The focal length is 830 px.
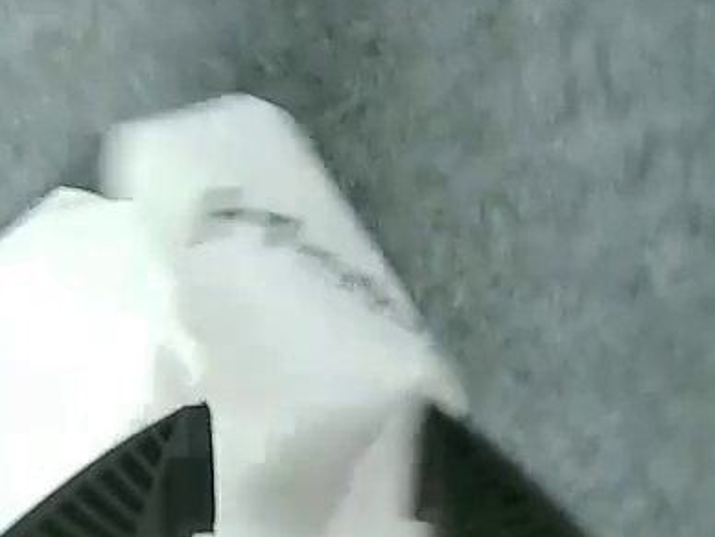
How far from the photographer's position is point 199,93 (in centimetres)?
29.7

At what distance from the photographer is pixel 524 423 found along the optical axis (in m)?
0.291

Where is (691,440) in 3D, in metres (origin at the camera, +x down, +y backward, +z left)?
(0.058, -0.294, -0.111)

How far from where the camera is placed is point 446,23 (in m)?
0.305

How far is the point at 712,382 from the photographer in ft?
0.972

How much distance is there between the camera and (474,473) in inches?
4.50

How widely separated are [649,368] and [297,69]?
0.159 meters

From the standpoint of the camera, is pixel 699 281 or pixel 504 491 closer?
pixel 504 491

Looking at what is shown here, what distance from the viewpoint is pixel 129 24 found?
0.297 meters

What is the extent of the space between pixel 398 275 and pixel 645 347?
0.086m

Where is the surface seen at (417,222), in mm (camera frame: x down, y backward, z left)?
(-16, -296, -21)

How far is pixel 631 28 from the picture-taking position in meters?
0.307

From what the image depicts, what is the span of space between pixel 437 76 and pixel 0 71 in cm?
15.8

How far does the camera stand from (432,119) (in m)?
0.301

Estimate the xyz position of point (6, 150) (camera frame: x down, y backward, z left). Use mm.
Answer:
(-43, -290, 126)

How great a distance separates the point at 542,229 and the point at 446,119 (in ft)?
0.168

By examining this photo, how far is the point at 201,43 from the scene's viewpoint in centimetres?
29.8

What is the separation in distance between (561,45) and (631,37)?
2.4 centimetres

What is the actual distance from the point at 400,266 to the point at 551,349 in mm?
58

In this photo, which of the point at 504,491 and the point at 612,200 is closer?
the point at 504,491
